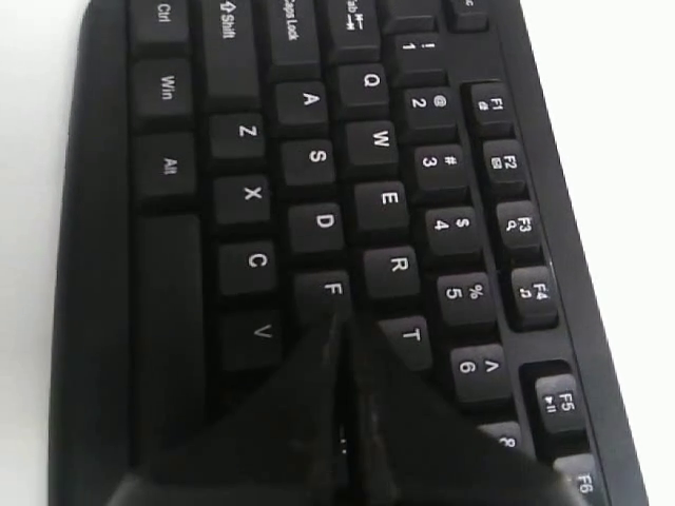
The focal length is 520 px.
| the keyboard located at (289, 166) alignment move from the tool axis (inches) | 0.6 to the left, then 1.6 up |
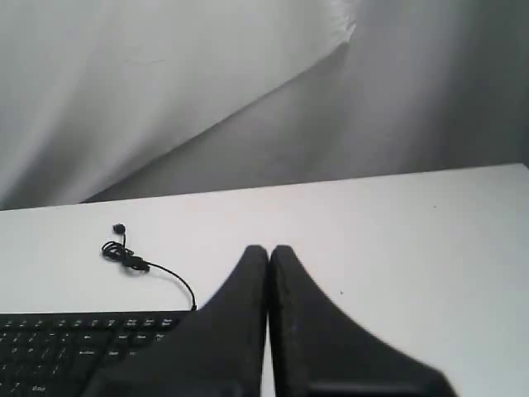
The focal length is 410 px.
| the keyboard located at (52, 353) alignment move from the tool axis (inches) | 7.9 to the left, then 8.6 down |
